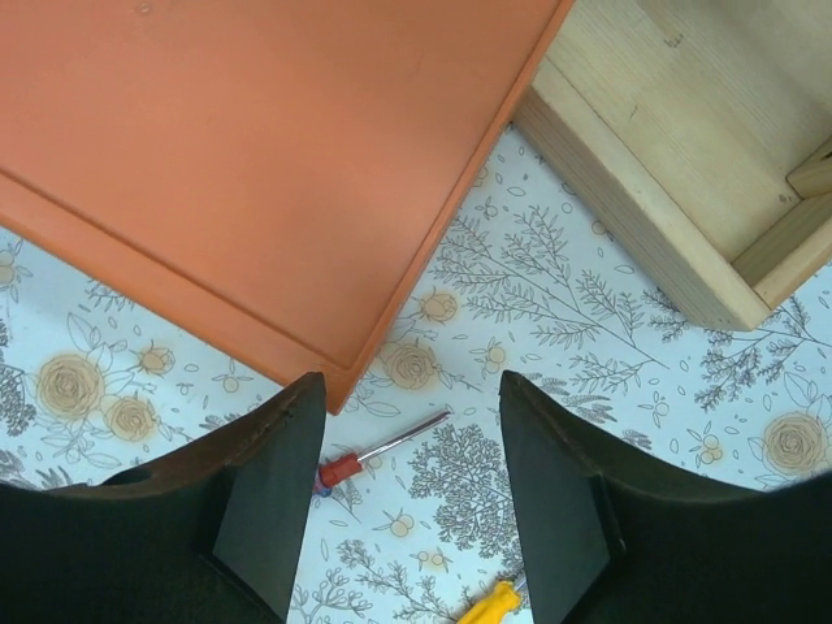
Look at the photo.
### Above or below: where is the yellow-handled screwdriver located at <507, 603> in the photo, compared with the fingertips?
In the photo, the yellow-handled screwdriver located at <507, 603> is below the fingertips.

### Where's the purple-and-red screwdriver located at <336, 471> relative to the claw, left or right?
Confirmed: left.

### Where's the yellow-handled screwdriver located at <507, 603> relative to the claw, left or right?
Confirmed: right.

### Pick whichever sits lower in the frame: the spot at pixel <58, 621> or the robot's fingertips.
In the frame, the spot at pixel <58, 621> appears lower than the robot's fingertips.

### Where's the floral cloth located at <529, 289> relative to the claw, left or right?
Confirmed: right.

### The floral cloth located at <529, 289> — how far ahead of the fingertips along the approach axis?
Roughly 12.8 cm ahead of the tips.

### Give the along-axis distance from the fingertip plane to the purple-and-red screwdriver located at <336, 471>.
That'd be 4.0 cm.

